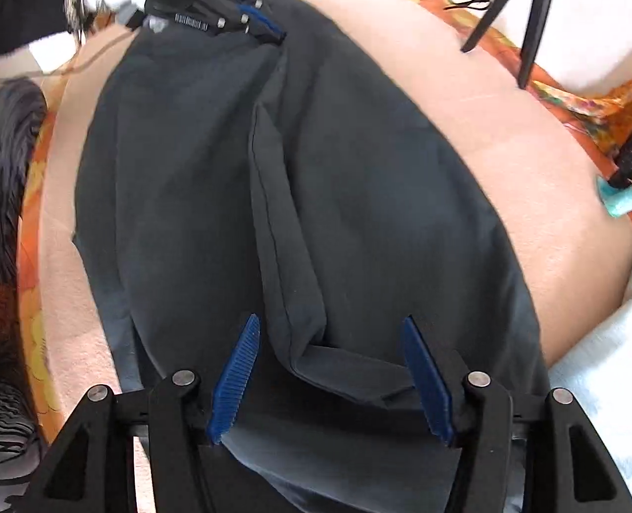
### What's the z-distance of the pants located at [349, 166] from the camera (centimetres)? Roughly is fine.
20 centimetres

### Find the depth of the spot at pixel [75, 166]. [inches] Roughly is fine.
9 inches

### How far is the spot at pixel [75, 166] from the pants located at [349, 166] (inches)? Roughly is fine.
11 inches

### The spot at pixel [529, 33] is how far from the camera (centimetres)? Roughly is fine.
19 centimetres

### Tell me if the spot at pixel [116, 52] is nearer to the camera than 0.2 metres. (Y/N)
N

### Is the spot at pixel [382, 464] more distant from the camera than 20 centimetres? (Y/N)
N

